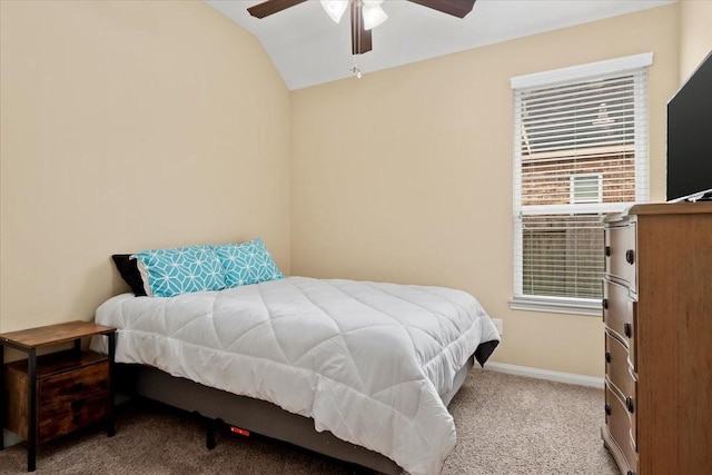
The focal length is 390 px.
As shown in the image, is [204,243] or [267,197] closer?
[204,243]

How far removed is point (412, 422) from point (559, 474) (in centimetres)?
88

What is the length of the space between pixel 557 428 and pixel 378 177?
7.73 feet

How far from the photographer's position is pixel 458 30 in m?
3.11

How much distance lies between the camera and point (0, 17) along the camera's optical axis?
202 cm

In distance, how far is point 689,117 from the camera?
1699 mm

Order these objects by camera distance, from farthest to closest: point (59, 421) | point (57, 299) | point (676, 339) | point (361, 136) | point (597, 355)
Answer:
point (361, 136)
point (597, 355)
point (57, 299)
point (59, 421)
point (676, 339)

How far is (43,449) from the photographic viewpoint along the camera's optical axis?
1972 millimetres

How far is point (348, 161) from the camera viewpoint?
12.4 feet

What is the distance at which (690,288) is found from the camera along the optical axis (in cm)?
129

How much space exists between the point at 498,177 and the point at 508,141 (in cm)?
29

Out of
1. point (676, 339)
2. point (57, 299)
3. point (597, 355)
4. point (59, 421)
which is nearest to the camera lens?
point (676, 339)

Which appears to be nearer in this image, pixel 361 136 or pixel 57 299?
pixel 57 299

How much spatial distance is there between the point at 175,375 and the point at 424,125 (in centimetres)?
267

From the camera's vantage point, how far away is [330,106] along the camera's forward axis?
12.7 feet

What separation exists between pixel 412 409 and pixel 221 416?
1.09m

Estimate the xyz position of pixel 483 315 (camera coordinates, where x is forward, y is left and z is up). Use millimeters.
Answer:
(2545, -832, -508)

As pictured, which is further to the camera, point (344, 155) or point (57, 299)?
point (344, 155)

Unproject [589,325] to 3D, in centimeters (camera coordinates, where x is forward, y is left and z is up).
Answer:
(283, -169, -64)

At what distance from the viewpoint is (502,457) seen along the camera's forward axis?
1.89 metres

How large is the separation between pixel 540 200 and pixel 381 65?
1.83 m

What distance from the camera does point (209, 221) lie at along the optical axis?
3191 mm

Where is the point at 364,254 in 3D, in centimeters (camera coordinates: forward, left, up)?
(371, -8, -16)
